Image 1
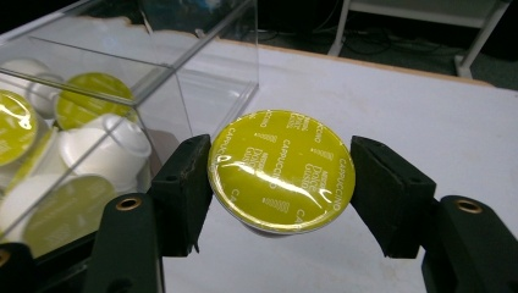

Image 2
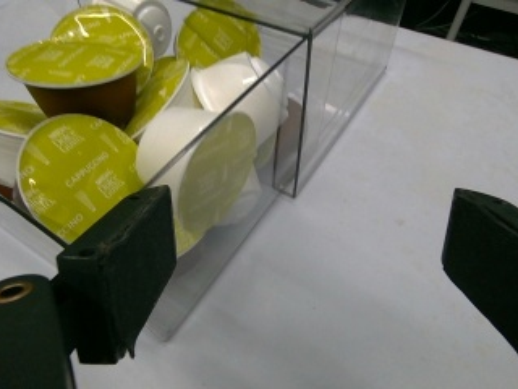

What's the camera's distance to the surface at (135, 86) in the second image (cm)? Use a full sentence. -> Relative to the camera, the surface at (135, 86) in the second image sits at a depth of 16.4 cm.
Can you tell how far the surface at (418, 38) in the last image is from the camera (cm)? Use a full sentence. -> The surface at (418, 38) in the last image sits 37.1 cm from the camera.
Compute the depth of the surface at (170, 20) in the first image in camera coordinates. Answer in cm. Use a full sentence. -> The range from the camera to the surface at (170, 20) in the first image is 32.0 cm.
